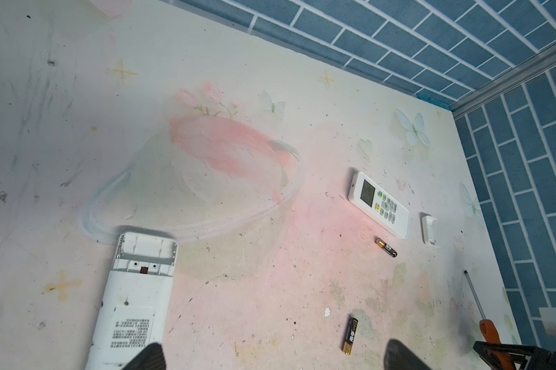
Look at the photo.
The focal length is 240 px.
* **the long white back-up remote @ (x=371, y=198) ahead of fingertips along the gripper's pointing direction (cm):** 30.1
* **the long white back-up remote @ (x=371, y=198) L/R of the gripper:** right
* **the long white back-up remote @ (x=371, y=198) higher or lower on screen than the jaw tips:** higher
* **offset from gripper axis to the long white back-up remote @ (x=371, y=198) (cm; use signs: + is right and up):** (16.8, -7.3)
